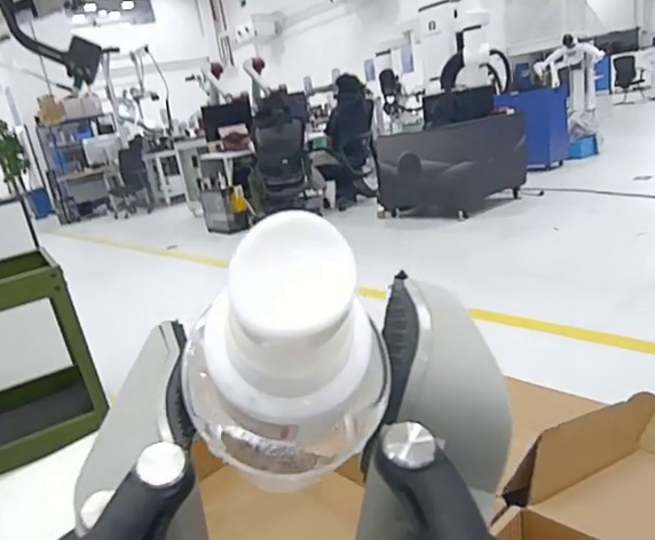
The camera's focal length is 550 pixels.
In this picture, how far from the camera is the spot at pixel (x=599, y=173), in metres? Its depth is about 4.241 m.
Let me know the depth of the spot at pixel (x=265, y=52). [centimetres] It's roughly 668.7 cm from the lens.
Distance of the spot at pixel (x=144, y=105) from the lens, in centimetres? About 618.6 cm from the camera.
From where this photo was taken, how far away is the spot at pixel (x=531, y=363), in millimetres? I'd estimate 1835 mm.
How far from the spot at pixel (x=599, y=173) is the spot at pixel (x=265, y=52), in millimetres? It comes to 4151 mm.
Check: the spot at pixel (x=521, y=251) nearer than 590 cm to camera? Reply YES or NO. YES
